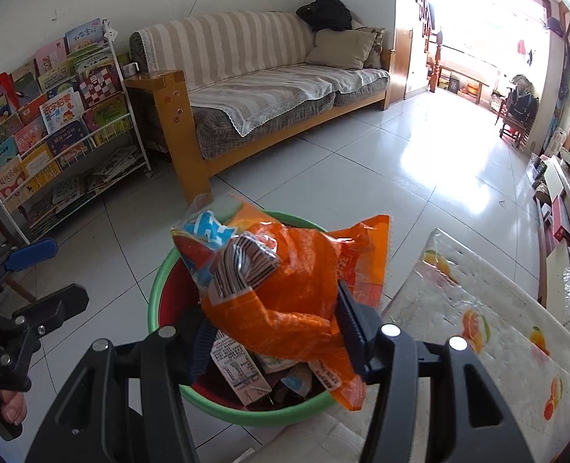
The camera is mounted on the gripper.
The surface at (127,205) or the surface at (417,86): which one is farther away from the camera? Tell me briefly.
The surface at (417,86) is the more distant one.
distance camera the surface at (422,83)
Tell me briefly.
Depth: 242 centimeters.
I need to know which of the surface at (319,74) and the surface at (353,107) is farther from the camera. Tell me briefly.
Probably the surface at (353,107).
